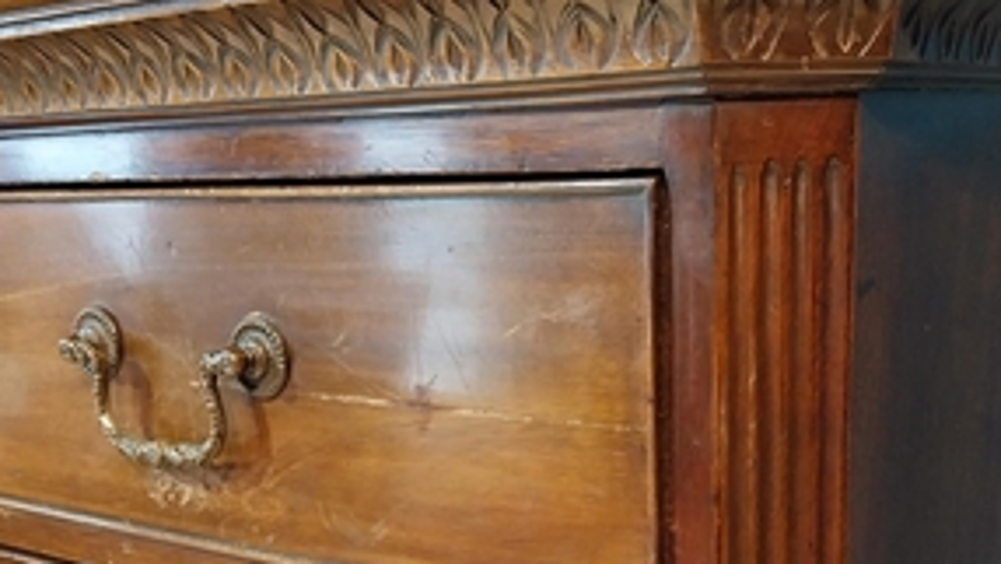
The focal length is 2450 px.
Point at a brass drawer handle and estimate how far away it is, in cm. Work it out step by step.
Position in the image: (215, 366)
Edges: (64, 359), (285, 383)
Span in the image = √((285 − 64)² + (383 − 359)²) = 222 px
Physical span ≈ 11.1 cm
Depth = focal length × physical span / span in the image = 2450 × 11.1 / 222 = 122.5 cm
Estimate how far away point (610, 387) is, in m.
1.084
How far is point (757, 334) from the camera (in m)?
1.055
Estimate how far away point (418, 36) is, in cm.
111.4
